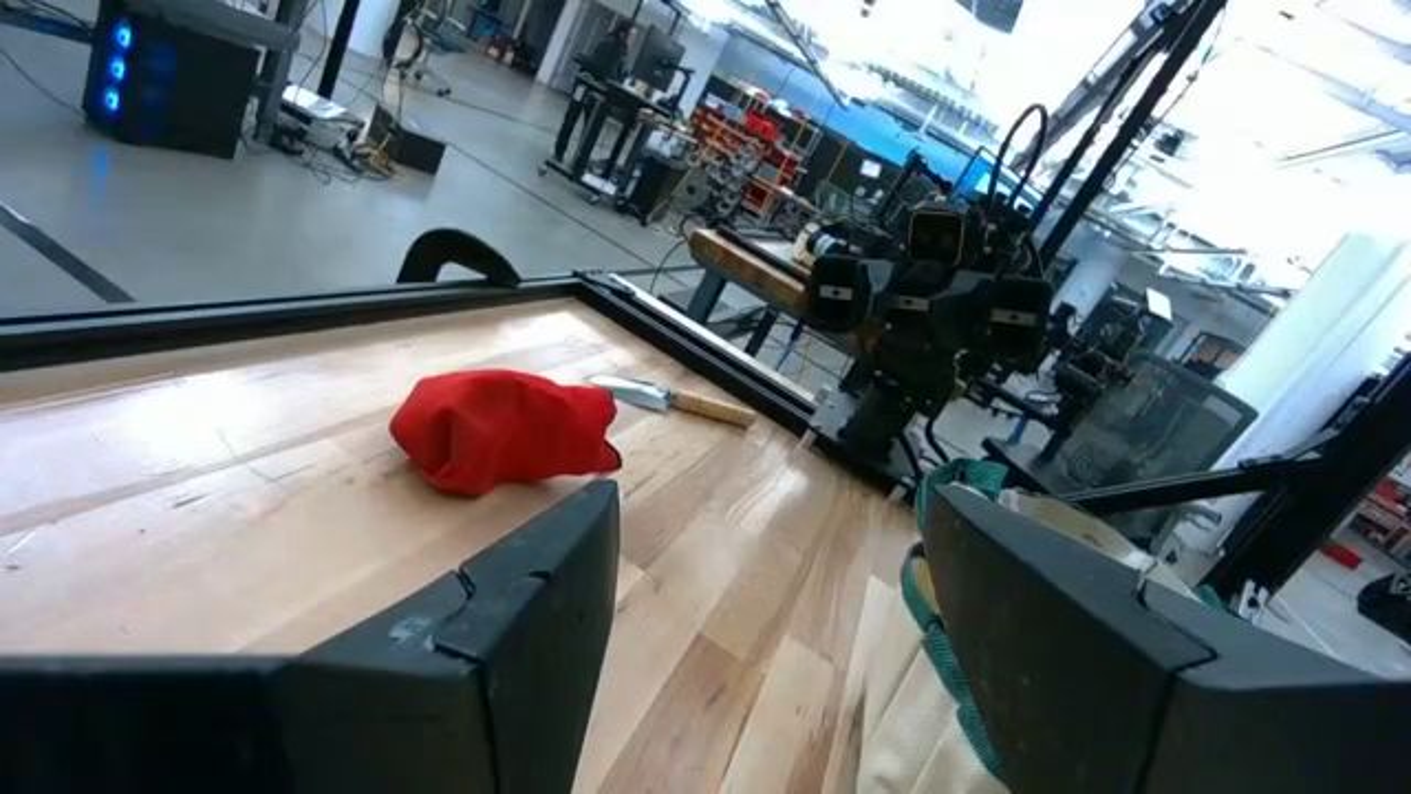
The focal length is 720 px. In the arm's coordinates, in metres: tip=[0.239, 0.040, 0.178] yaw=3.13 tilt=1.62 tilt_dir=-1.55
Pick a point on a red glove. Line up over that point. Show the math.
Red glove: pixel (492, 426)
Going straight down, the gripper lands: below the image
Offset right in the image: about -0.078 m
Offset up in the image: about 0.263 m
Image right, in the arm's axes = (cos(yaw), sin(yaw)) = (cos(3.13), sin(3.13)) = (-1.000, 0.012)
Image up, in the arm's axes = (-sin(yaw), cos(yaw)) = (-0.012, -1.000)
Move = offset right * image right + offset up * image up = -0.078 * (-1.000, 0.012) + 0.263 * (-0.012, -1.000) = (0.075, -0.264) m
New position = tip + move = (0.239, 0.040) + (0.075, -0.264) = (0.314, -0.224) m
Distance to move = sqrt(0.075^2 + (-0.264)^2) = 0.274 m
Lined up before the move (within 0.02 m)? 0.274 >= 0.02, so no
